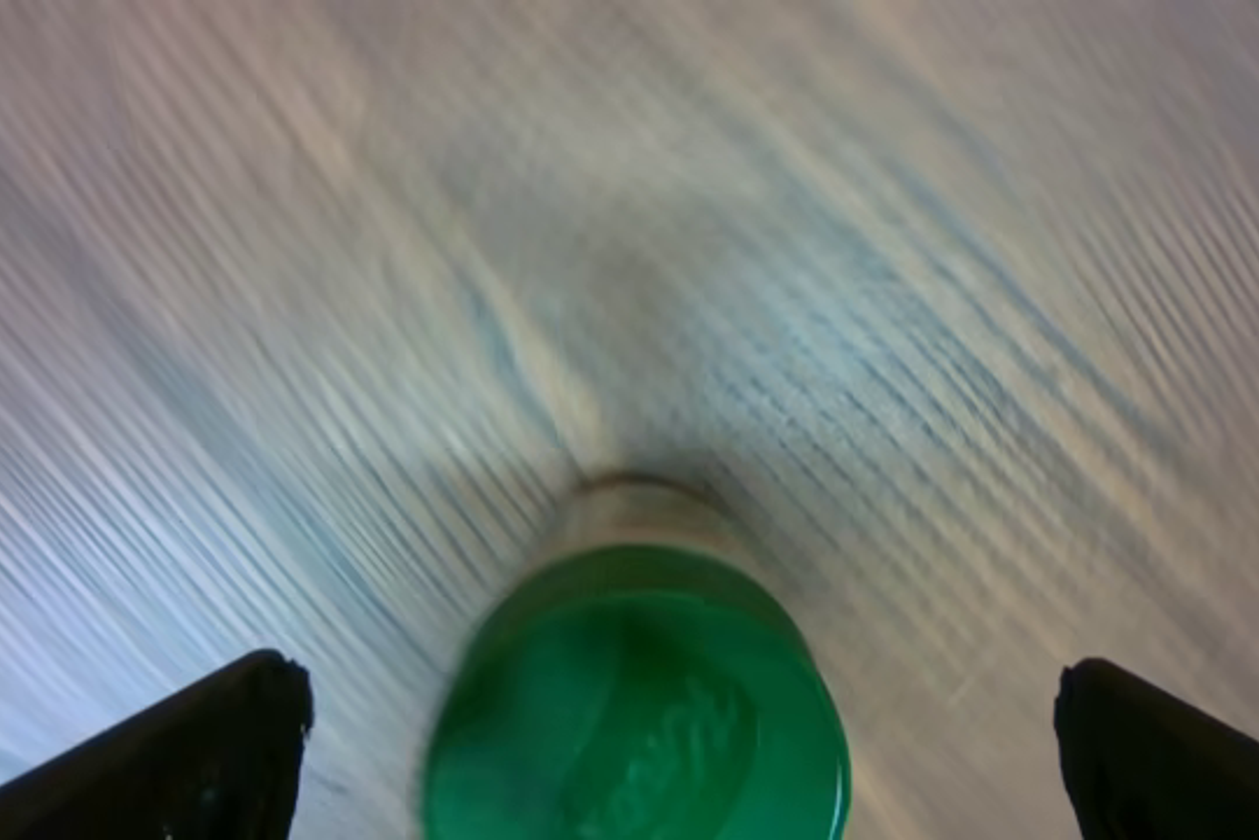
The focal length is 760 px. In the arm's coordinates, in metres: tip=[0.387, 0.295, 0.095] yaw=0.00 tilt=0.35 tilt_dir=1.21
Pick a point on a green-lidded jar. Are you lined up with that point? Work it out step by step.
Green-lidded jar: at (639, 726)
Spot straight below the gripper: (684, 652)
Error right in the picture: about -0.007 m
Error up in the picture: about -0.011 m
Picture right, in the arm's axes = (cos(yaw), sin(yaw)) = (cos(0.00), sin(0.00)) = (1.000, 0.000)
Picture up, in the arm's axes = (-sin(yaw), cos(yaw)) = (0.000, 1.000)
Move = error right * picture right + error up * picture up = -0.007 * (1.000, 0.000) + (-0.011) * (0.000, 1.000) = (-0.007, -0.011) m
Goal = tip + move = (0.387, 0.295) + (-0.007, -0.011) = (0.380, 0.284) m
Length of the move = sqrt((-0.007)^2 + (-0.011)^2) = 0.013 m
Lined up (within 0.02 m)? 0.013 < 0.02, so yes
